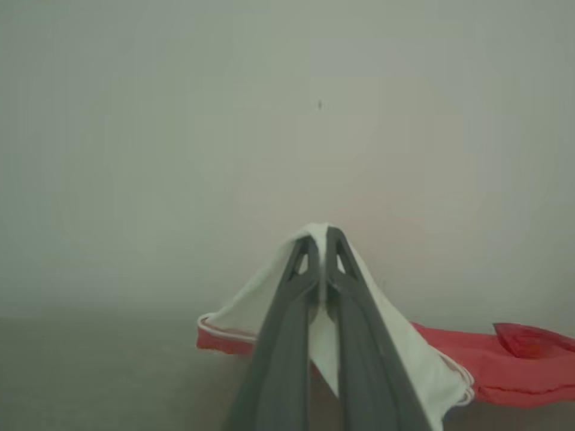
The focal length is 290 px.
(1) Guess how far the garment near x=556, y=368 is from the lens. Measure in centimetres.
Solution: 24cm
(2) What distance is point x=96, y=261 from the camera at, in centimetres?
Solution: 39cm
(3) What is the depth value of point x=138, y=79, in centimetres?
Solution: 33cm
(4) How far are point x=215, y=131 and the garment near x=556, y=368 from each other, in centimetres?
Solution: 44cm
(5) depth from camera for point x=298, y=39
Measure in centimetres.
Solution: 33cm
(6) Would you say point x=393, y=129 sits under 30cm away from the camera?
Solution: Nope
